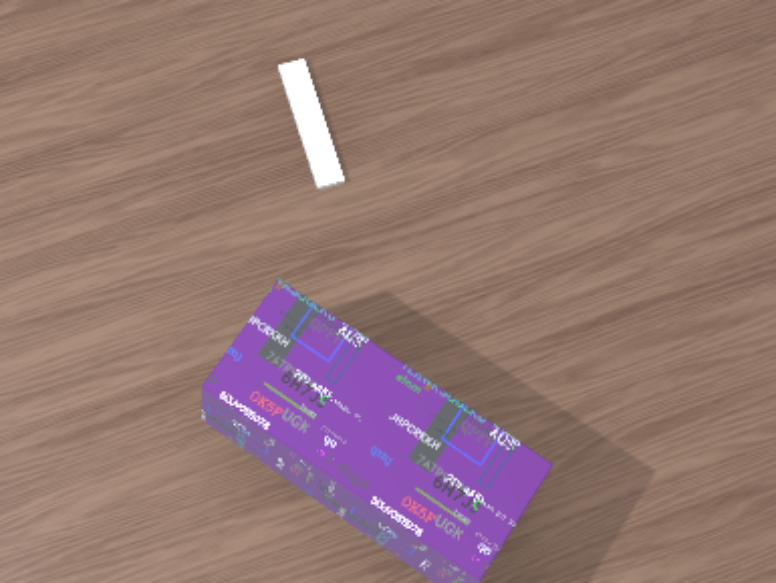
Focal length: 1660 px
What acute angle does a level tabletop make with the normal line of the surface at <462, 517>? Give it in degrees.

Around 90°.

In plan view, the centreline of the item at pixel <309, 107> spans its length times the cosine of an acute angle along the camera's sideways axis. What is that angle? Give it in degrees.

Around 72°.

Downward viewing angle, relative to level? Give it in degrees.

Around 74°.

